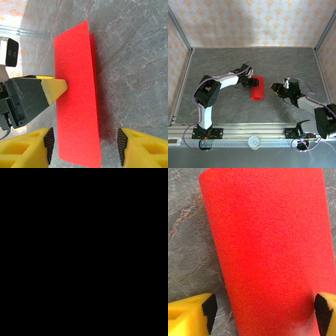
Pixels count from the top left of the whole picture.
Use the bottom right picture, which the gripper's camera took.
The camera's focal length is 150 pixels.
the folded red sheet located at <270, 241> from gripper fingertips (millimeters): 40
